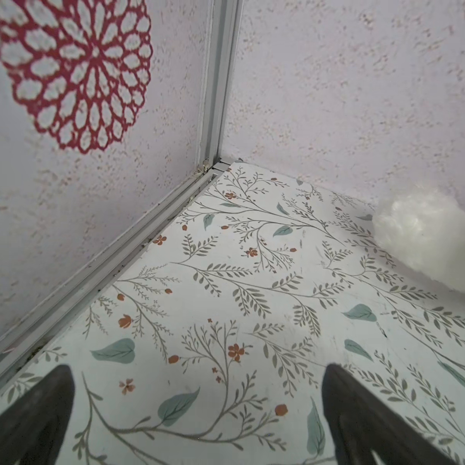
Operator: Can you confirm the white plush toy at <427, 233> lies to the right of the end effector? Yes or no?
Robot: Yes.
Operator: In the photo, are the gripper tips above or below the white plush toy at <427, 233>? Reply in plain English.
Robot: The gripper tips appear below the white plush toy at <427, 233> in the photo.
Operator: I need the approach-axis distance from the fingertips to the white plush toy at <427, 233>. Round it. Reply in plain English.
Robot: Looking down the gripper's axis, the fingertips are behind the white plush toy at <427, 233> by 14 centimeters.
